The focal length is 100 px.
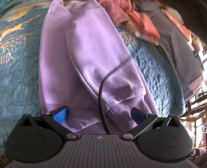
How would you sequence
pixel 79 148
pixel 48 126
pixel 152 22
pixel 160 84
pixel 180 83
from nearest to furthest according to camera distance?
pixel 79 148, pixel 48 126, pixel 160 84, pixel 180 83, pixel 152 22

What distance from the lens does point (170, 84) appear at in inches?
12.37

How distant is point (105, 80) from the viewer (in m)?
0.149

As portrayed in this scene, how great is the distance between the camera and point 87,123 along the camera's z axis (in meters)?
0.129

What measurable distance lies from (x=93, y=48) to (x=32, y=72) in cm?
13.0

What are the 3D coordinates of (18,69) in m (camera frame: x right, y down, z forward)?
(-0.170, -0.031, 0.145)

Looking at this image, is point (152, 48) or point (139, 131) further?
point (152, 48)

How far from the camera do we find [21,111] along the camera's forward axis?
4.84 inches

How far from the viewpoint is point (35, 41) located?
0.182 m

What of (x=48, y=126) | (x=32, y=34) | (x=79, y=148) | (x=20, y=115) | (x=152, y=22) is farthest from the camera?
(x=152, y=22)

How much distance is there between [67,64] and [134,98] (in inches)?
4.86

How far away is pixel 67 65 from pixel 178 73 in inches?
19.67

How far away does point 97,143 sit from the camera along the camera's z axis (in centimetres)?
5.4

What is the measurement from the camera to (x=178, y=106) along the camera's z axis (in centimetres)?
28.3

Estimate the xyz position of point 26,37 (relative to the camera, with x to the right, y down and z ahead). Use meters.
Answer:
(-0.196, -0.127, 0.177)

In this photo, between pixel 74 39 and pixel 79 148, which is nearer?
pixel 79 148

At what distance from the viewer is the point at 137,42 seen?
336 mm

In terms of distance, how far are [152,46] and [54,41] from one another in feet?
1.374

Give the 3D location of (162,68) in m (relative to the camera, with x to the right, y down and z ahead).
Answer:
(0.263, -0.068, 0.335)

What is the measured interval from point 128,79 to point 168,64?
0.362 metres

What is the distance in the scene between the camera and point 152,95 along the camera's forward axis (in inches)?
9.85

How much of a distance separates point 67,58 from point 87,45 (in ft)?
0.140

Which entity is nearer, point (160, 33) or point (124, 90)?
point (124, 90)
